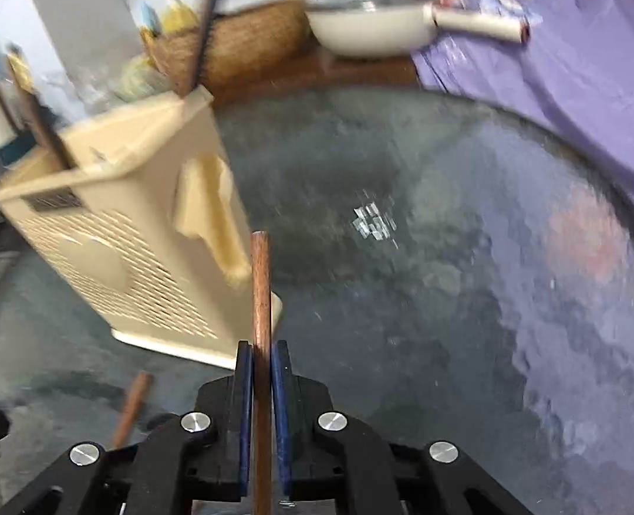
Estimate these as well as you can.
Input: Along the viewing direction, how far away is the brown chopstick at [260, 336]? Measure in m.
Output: In this image, the depth of the brown chopstick at [260, 336] is roughly 0.124 m.
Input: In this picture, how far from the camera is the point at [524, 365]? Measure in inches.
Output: The distance from the camera to the point at [524, 365] is 7.3 in.
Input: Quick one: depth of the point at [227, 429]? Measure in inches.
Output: Looking through the camera, the point at [227, 429] is about 3.2 in away.
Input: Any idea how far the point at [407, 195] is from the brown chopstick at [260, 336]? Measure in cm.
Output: From the point at [407, 195] to the brown chopstick at [260, 336] it is 23.5 cm.
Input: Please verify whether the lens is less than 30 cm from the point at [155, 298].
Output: yes
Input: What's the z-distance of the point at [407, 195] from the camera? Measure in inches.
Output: Seen from the camera, the point at [407, 195] lies at a depth of 12.5 in.
